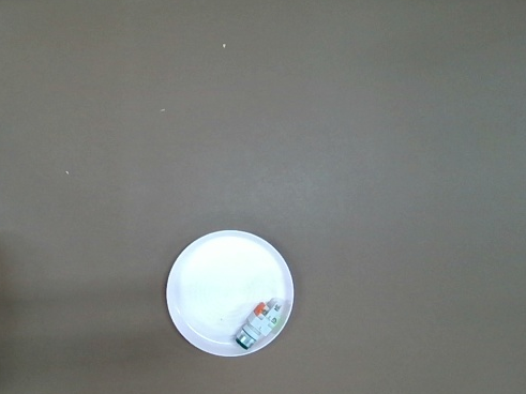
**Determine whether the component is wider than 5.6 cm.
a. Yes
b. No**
b.

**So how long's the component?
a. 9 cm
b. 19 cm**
a.

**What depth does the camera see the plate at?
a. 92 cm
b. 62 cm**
b.

